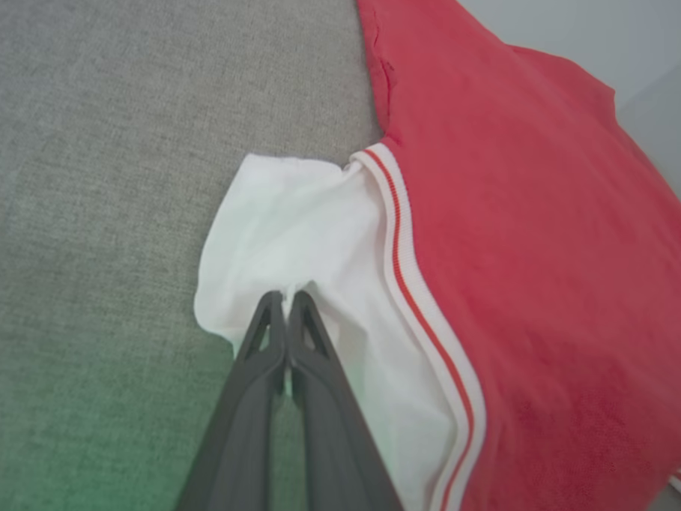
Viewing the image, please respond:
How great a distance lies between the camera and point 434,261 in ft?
0.532

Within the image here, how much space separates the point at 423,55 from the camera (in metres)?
0.233

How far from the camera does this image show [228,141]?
0.449 ft

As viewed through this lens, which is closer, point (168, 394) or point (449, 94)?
point (168, 394)

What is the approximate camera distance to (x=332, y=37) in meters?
0.203

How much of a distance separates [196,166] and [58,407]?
85 mm

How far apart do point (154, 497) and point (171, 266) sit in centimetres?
6.3

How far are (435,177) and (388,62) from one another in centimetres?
7.1

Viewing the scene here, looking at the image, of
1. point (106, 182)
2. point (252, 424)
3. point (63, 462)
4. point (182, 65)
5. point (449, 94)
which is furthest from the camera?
point (449, 94)

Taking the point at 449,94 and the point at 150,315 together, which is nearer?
the point at 150,315

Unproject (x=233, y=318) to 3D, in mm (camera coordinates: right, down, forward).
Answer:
(-32, 19, 108)

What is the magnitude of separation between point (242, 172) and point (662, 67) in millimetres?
780

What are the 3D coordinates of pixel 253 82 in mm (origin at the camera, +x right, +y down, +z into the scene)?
(-38, -77, 157)

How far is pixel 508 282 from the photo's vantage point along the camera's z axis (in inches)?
7.13

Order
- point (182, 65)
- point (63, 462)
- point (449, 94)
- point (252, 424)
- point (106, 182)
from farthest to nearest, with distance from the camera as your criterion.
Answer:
1. point (449, 94)
2. point (182, 65)
3. point (106, 182)
4. point (63, 462)
5. point (252, 424)

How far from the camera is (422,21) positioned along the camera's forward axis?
25.9 cm

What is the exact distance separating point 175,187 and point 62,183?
3.4cm

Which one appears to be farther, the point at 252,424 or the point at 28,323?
the point at 28,323

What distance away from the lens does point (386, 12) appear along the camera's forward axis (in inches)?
9.40

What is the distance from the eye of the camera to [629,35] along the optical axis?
56.9 cm

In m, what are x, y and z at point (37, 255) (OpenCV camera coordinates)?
(-0.087, 0.000, 0.094)

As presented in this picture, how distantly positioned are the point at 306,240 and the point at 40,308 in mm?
82

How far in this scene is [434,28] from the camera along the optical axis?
262mm
